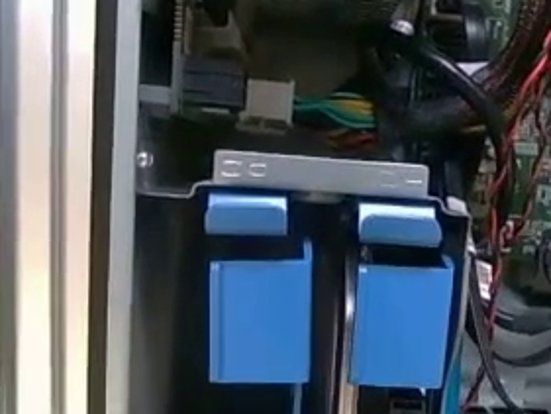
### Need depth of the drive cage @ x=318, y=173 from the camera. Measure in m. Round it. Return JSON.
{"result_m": 0.16}

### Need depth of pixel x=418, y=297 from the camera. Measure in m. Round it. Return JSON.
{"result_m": 0.16}

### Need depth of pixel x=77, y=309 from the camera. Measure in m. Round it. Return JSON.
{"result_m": 0.31}

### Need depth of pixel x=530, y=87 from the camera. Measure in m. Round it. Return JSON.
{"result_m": 0.23}

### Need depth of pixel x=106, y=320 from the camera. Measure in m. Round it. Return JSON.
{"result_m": 0.15}

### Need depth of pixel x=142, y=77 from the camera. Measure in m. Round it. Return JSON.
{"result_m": 0.15}

